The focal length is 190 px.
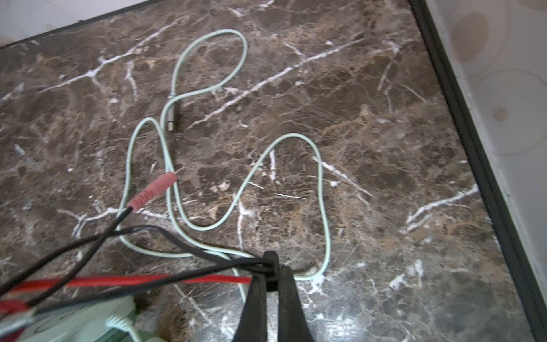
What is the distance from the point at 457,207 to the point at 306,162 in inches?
7.01

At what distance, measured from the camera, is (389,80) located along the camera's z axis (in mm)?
254

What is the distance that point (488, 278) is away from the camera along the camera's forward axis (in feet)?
0.678

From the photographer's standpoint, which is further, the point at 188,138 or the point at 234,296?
the point at 188,138

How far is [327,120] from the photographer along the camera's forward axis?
255 millimetres

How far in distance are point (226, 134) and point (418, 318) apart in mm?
305

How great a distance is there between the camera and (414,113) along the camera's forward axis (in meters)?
0.244

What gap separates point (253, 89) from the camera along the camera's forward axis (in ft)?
0.904

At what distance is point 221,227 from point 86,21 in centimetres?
41.6

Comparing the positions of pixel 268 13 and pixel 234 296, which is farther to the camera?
pixel 268 13

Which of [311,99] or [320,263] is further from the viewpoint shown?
[311,99]

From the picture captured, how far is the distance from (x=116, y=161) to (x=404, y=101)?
1.344 feet

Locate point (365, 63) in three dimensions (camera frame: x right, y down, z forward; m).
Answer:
(0.126, -0.134, 0.262)

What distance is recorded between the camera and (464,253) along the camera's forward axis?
21.3 cm

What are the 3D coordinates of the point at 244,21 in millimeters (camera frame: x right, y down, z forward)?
(-44, -213, 296)

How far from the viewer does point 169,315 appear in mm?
239

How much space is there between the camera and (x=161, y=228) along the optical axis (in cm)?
25.8
